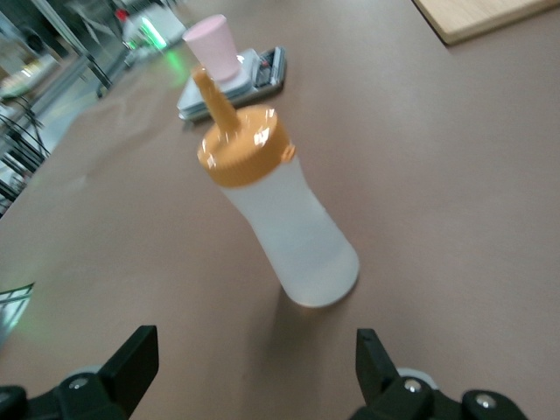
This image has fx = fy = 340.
(1) In this picture, how far from the camera is the point at (177,212)? In mm, please.
Solution: 451 millimeters.
(2) At what distance from the camera does the point at (245,260) appear? In mm, please.
Solution: 344 millimeters.
(3) Find the depth of the point at (80,250). In mm, please.
Solution: 487 millimeters.
(4) Which of these is closer to the viewer: the point at (532,368) or the point at (431,70)?
Solution: The point at (532,368).
(5) Distance between the point at (245,260) and the point at (80,250) please
In mm, please.
Solution: 292 millimeters.
(6) Camera distance of the point at (75,332)? In mm, please.
Solution: 377 millimeters.
